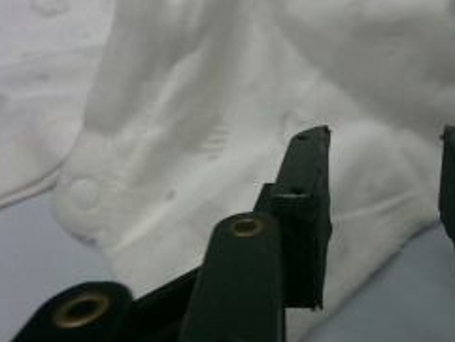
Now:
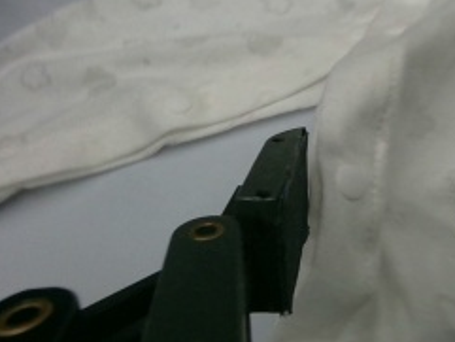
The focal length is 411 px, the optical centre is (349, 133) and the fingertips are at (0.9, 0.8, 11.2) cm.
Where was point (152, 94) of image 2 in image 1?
[47, 117]
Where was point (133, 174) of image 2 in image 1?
[23, 213]
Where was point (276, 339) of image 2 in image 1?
out of view
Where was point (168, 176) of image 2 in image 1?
[65, 213]
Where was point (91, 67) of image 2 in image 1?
out of view
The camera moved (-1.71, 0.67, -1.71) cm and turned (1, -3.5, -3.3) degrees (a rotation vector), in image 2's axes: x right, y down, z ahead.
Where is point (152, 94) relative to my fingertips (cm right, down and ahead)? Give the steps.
In image 1: (47, 117)
Lens distortion: small
Without the rotation = (47, 117) rotated by (-1, 3.5, 3.3) degrees = (85, 109)
Parallax in x = 85 - 152 = -67 px
Pixels from centre = 85 - 349 = -264 px
Depth = (focal length * move right - pixels from centre * move ahead) / parallax = (411 * (-1.71) - (-264) * (-1.71)) / (-67) = (-702.81 - 451.44) / (-67) = -1154.25 / (-67) = 17.2 cm
Right of the camera = (x - centre x) * depth / focal length = (152 - 349) * 17.2 / 411 = -8.2 cm
Down from the camera = (y - centre y) * depth / focal length = (94 - 133) * 17.2 / 411 = -1.6 cm
Offset = (right, down, depth) - fingertips = (-8.2, -1.6, 17.2) - (0.9, 0.8, 11.2) = (-9.1, -2.4, 6.0) cm
Between the fingers? no
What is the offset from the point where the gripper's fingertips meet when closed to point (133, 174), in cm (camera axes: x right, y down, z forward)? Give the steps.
In image 1: (23, 213)
Lens distortion: small
Without the rotation = (23, 213) rotated by (-1, 3.5, 3.3) degrees = (57, 199)
Parallax in x = 57 - 133 = -76 px
Pixels from centre = 57 - 349 = -292 px
Depth = (focal length * move right - pixels from centre * move ahead) / parallax = (411 * (-1.71) - (-292) * (-1.71)) / (-76) = (-702.81 - 499.32) / (-76) = -1202.13 / (-76) = 15.8 cm
Right of the camera = (x - centre x) * depth / focal length = (133 - 349) * 15.8 / 411 = -8.3 cm
Down from the camera = (y - centre y) * depth / focal length = (174 - 133) * 15.8 / 411 = 1.6 cm
Offset = (right, down, depth) - fingertips = (-8.3, 1.6, 15.8) - (0.9, 0.8, 11.2) = (-9.2, 0.8, 4.6) cm
Between the fingers? no
